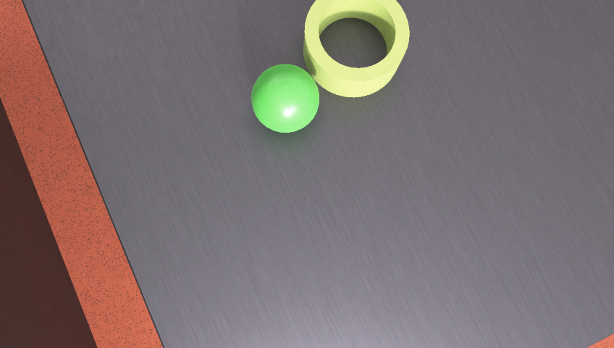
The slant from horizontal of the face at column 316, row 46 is 0 deg.
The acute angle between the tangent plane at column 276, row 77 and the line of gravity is 67 deg.
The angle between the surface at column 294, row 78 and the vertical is 67 deg.
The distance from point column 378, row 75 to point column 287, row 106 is 9.6 centimeters.
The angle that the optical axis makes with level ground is 79 deg.
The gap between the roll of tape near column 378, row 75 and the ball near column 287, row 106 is 1.0 centimeters.
